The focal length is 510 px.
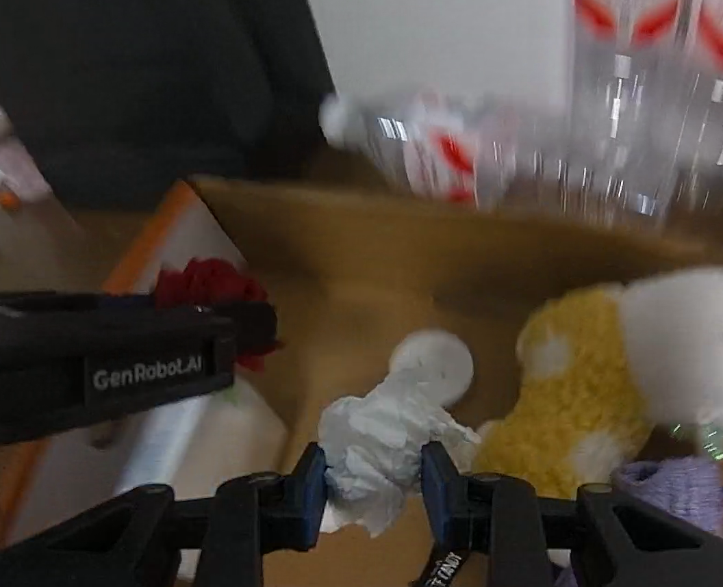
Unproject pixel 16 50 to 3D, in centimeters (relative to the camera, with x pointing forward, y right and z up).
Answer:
(28.1, -25.5, 18.6)

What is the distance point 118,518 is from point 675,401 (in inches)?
6.54

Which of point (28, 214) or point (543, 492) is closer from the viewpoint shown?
point (543, 492)

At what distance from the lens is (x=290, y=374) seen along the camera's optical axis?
0.26 metres

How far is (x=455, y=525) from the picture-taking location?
8.8cm

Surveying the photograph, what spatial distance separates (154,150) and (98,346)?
0.886 feet

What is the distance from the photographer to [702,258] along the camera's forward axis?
7.07 inches

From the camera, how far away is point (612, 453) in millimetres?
154

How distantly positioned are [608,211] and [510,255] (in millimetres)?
60

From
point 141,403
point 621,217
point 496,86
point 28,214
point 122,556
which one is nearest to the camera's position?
point 122,556

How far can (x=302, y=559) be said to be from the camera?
20.4 centimetres

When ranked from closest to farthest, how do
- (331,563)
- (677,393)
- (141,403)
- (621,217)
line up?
1. (141,403)
2. (677,393)
3. (331,563)
4. (621,217)

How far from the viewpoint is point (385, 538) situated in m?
0.20

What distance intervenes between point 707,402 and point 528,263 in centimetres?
10.7

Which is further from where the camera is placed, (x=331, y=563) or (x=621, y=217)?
(x=621, y=217)

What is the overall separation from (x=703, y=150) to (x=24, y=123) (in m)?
0.51

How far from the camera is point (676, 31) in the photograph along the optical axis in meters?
0.20

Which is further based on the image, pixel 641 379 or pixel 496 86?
pixel 496 86

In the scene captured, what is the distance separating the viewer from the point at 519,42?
0.30 m

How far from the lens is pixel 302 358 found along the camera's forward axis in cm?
26.8

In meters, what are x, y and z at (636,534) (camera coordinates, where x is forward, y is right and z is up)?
(0.072, 0.048, -0.041)

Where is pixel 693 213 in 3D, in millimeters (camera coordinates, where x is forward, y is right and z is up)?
(277, 214, 56)

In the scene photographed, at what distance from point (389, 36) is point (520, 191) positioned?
0.16 m
